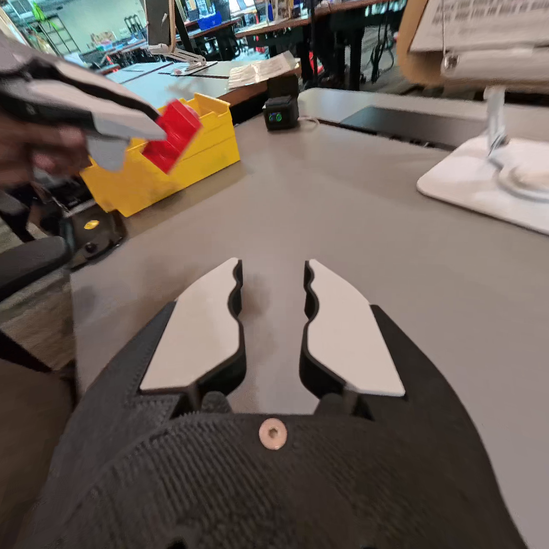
Q: From this vantage point, how far off is the chair located at (32, 261)?
(A) 70 mm
(B) 144 mm
(C) 600 mm
(D) 294 mm
A: D
Q: Let me know the depth of the yellow box located at (190, 166).
(A) 453 mm
(B) 642 mm
A: A
Q: How far is the chair located at (32, 261) from the yellow box located at (190, 166)?
(A) 73 mm
(B) 37 mm
(C) 290 mm
(D) 146 mm
A: C
